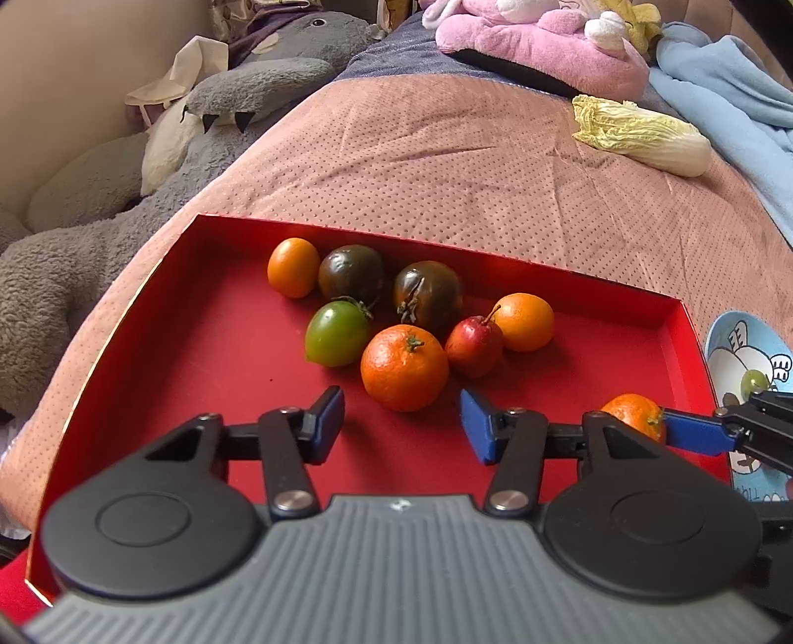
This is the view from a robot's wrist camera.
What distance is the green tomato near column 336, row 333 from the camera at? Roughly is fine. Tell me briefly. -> Somewhere near 169 mm.
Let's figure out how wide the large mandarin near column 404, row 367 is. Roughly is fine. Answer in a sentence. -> It's about 40 mm across.
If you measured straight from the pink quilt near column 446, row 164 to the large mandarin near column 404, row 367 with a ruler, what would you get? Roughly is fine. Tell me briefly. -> About 218 mm apart.
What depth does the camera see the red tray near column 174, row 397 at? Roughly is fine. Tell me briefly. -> Approximately 161 mm.
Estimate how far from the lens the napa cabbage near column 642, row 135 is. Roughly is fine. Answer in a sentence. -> I'd estimate 347 mm.
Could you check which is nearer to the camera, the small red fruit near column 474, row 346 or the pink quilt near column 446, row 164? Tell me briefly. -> the small red fruit
